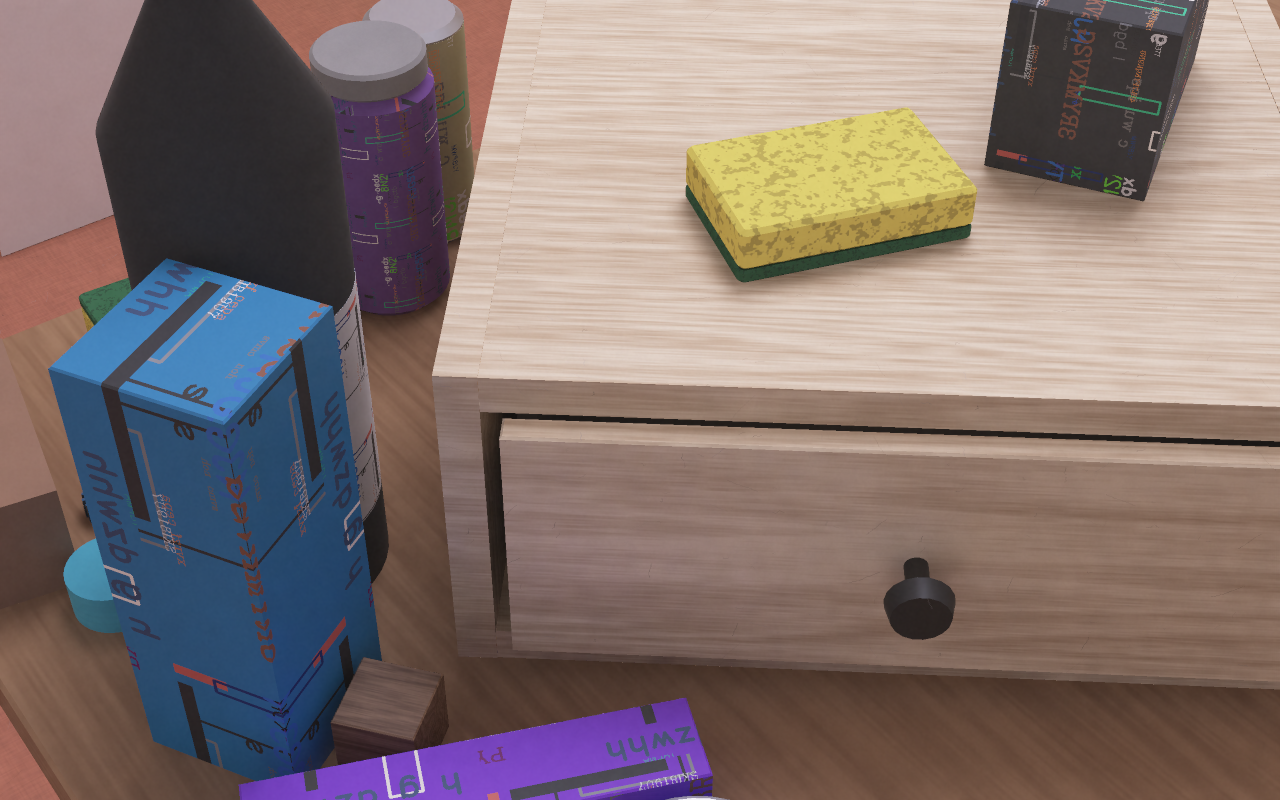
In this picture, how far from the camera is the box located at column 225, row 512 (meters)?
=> 0.603
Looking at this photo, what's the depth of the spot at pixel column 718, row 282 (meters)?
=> 0.703
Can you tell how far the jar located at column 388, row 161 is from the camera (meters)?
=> 0.872
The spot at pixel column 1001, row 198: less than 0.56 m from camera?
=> no
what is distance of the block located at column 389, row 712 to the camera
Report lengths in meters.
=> 0.696
